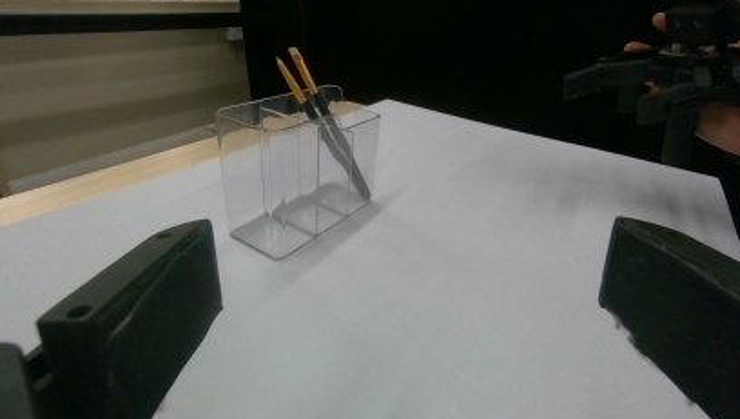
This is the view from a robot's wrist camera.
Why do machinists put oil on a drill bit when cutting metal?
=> It reduces friction and heat, so the bit cuts better and lasts longer.
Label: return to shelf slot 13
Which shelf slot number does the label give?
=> 13
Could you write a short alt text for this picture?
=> A robot gripper faces a see-through desk organizer on a white tabletop.
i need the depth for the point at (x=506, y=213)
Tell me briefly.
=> Maybe 15.1 inches.
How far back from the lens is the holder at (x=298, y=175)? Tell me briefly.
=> Approximately 10.7 inches.
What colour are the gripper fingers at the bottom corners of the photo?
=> Black
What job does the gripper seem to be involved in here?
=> Handling pens or brushes in an organizer
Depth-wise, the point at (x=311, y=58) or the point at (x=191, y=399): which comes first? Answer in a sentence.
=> The point at (x=191, y=399) is closest.
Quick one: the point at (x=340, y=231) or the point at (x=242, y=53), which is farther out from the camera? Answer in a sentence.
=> The point at (x=242, y=53), it's more distant.
